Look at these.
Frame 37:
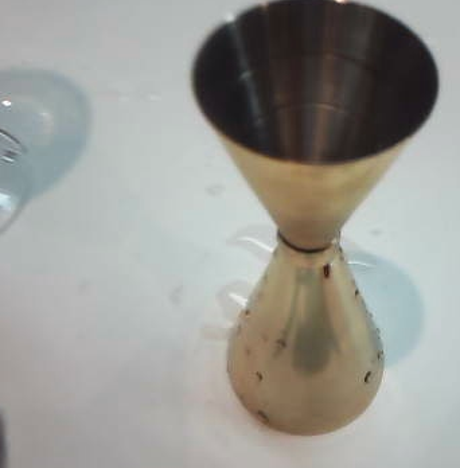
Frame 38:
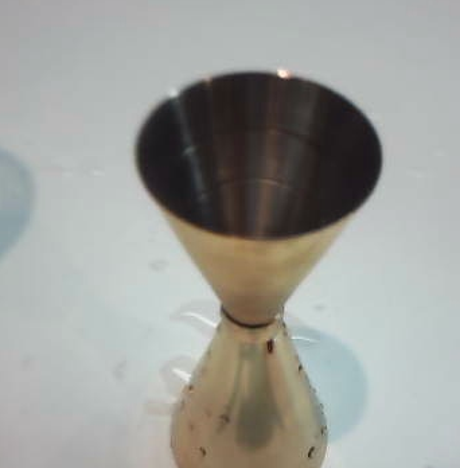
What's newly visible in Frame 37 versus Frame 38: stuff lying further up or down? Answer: down
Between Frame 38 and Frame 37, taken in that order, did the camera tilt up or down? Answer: down
